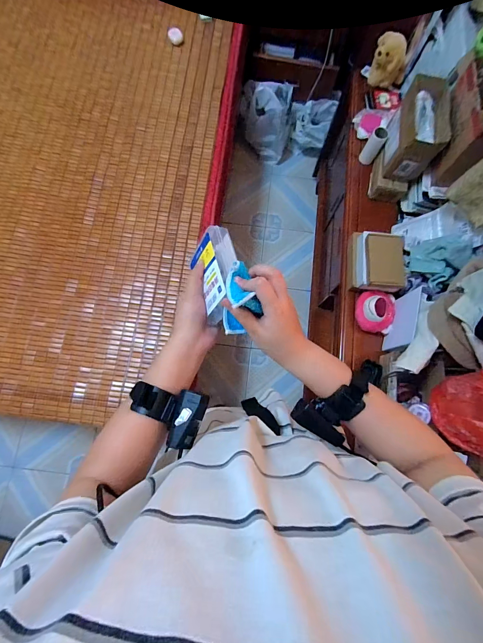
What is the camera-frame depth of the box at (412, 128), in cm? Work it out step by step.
Edge pixels: (430, 76), (409, 182)
Actual size across the view ≈ 28.7 cm
Size in pixels = √((430 - 409)² + (182 - 76)²) = 108 px
Focal length ≈ 310 px
Distance from the camera = focal length × actual size / size in pixels = 310 × 28.7 / 108 = 82.4 cm
